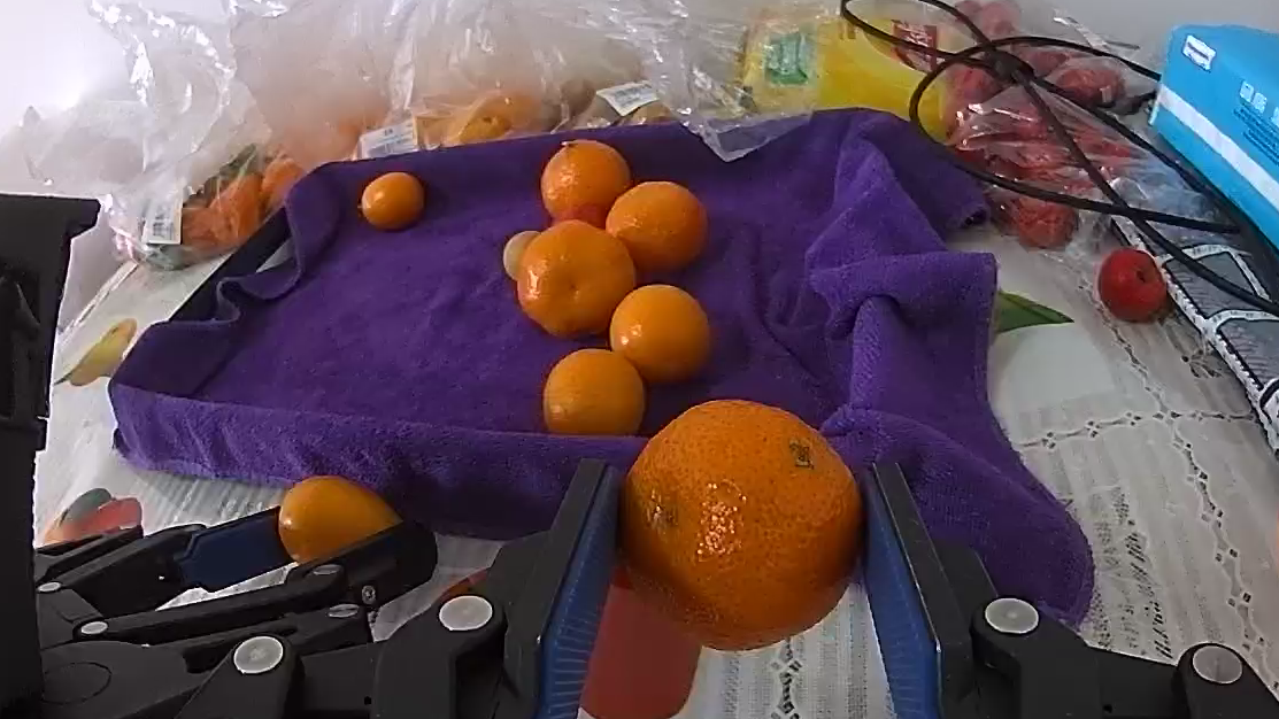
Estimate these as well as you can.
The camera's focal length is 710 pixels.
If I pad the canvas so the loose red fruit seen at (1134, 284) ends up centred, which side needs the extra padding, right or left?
right
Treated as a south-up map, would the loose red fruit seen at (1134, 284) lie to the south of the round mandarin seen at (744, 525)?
yes
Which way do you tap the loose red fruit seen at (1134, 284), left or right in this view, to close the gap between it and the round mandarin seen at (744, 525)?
left
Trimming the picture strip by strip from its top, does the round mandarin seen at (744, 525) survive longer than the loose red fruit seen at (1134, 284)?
yes
